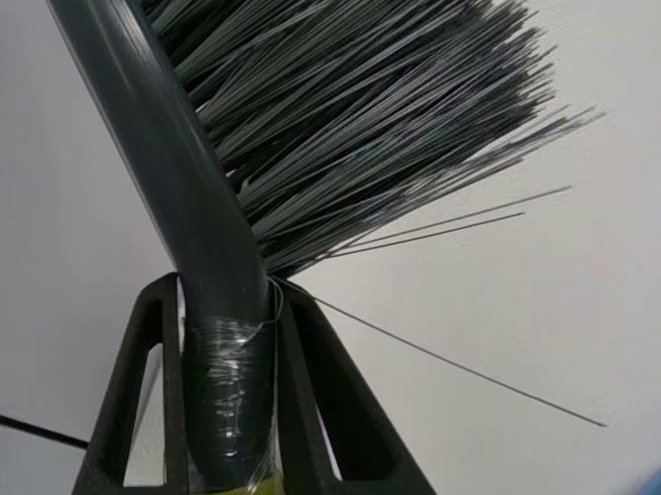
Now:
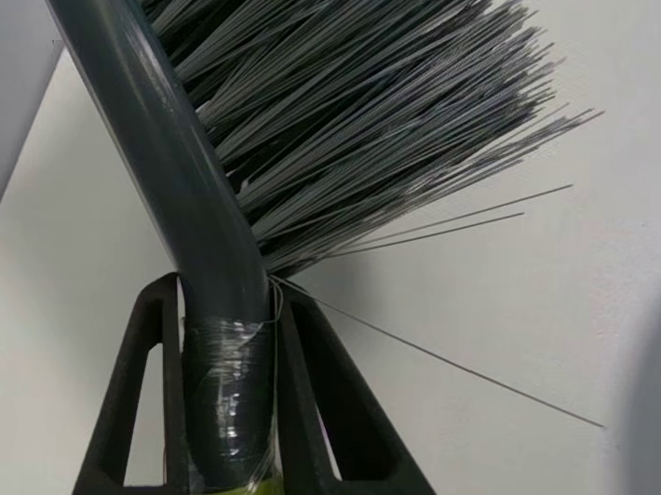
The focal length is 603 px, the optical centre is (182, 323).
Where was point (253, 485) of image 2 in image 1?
moved
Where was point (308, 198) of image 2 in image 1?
moved
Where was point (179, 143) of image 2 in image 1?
moved
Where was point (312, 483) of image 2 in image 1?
on the gripper
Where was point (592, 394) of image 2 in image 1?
out of view
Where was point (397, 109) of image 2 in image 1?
moved
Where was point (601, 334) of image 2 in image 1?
out of view
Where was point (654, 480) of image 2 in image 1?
out of view
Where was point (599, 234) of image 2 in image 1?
out of view
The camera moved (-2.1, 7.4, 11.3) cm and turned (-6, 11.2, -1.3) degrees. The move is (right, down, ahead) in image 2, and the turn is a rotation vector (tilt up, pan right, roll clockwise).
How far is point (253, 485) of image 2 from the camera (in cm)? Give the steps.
In image 1: it moved, so can't triangulate
Depth by eye ≈ 12.9 cm
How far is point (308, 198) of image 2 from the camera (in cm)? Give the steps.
In image 1: it moved, so can't triangulate
Depth by eye ≈ 14.5 cm
